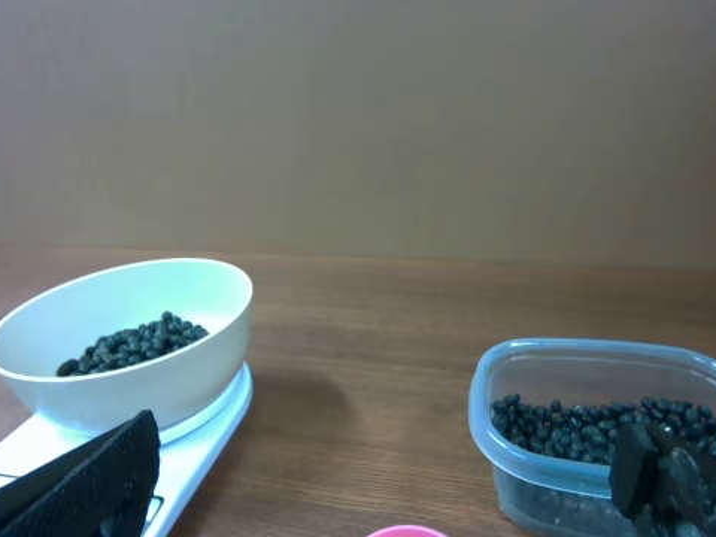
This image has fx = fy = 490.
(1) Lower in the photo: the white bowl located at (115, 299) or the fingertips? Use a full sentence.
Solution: In the photo, the fingertips appear lower than the white bowl located at (115, 299).
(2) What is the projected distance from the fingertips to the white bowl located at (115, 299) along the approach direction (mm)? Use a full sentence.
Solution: Depth-wise, along the approach, the white bowl located at (115, 299) lies in front of the fingers by 275 millimetres.
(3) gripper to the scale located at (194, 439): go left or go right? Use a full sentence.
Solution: To reach the scale located at (194, 439), the hand has to go left.
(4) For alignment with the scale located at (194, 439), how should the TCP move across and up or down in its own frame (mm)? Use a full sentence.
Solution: To center the scale located at (194, 439) on the tool axis, the gripper moves 136 millimetres to the left and 171 millimetres down.
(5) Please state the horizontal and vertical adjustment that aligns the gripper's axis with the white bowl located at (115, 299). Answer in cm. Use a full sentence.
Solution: The alignment correction needed for the white bowl located at (115, 299) in the gripper's frame is 23 centimetres to the left and 12 centimetres down.
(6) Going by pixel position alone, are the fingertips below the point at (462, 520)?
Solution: No.
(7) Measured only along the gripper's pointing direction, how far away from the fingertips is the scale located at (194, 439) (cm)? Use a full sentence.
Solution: Along the gripper's pointing direction, the scale located at (194, 439) lies ahead of the fingertips by 18 centimetres.
